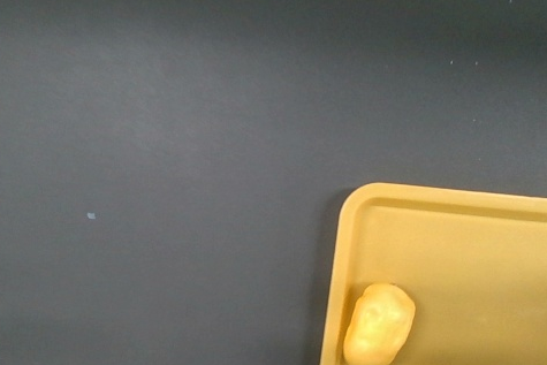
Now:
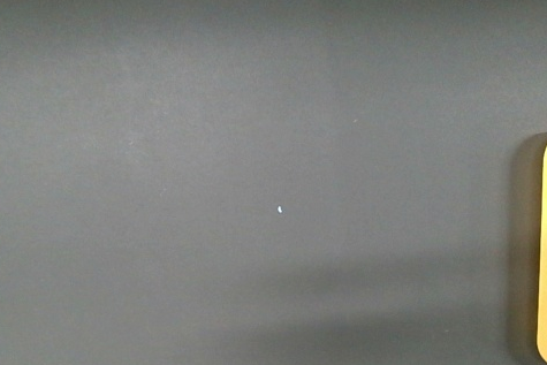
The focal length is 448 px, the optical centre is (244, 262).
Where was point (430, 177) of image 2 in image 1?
[237, 212]
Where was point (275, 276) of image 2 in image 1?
[81, 280]
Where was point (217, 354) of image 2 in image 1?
[20, 343]
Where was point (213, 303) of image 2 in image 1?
[22, 294]
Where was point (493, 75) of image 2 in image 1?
[310, 122]
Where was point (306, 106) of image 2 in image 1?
[126, 122]
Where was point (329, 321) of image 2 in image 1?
[128, 334]
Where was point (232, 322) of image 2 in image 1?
[37, 316]
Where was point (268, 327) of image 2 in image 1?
[70, 328]
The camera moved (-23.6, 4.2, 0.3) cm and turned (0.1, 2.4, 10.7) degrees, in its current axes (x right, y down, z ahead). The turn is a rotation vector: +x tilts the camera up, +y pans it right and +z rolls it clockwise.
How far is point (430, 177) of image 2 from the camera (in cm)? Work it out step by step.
In image 1: (237, 212)
Lens distortion: small
With the camera's turn undone = (237, 212) rotated by (-0.1, -2.4, -10.7) degrees = (209, 217)
Parallax in x = 209 − 430 = -221 px
Pixels from centre = 209 − 244 = -35 px
Depth = (focal length × move right − pixels from centre × move ahead) ÷ parallax = (448 × (-23.6) − (-35) × 0.3) ÷ (-221) = (-10572.8 − (-10.5)) ÷ (-221) = -10562.3 ÷ (-221) = 47.8 cm
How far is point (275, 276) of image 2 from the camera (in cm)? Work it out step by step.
In image 1: (81, 280)
Lens distortion: small
With the camera's turn undone = (81, 280) rotated by (-0.1, -2.4, -10.7) degrees = (66, 313)
Parallax in x = 66 − 275 = -209 px
Pixels from centre = 66 − 244 = -178 px
Depth = (focal length × move right − pixels from centre × move ahead) ÷ parallax = (448 × (-23.6) − (-178) × 0.3) ÷ (-209) = (-10572.8 − (-53.4)) ÷ (-209) = -10519.4 ÷ (-209) = 50.3 cm
